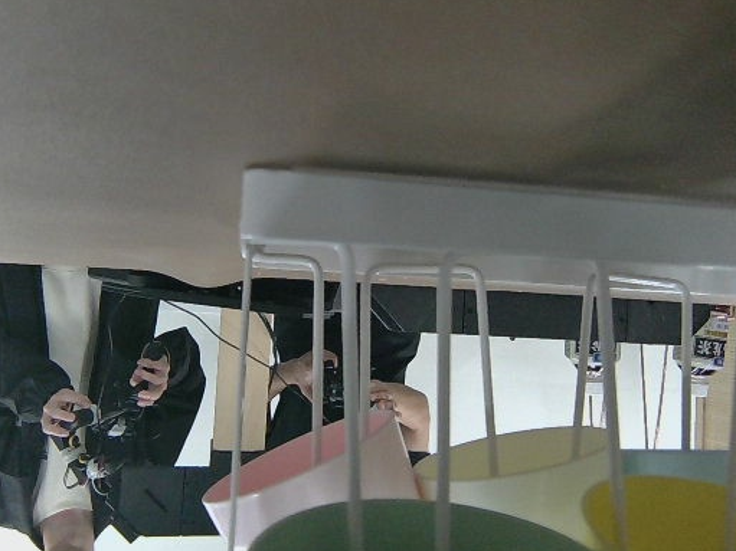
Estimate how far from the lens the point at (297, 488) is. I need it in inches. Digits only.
8.2
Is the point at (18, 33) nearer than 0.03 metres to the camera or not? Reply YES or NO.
NO
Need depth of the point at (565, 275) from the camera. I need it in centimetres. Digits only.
27.8
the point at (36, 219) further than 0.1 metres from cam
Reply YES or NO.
YES
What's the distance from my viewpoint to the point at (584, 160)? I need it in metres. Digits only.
0.118
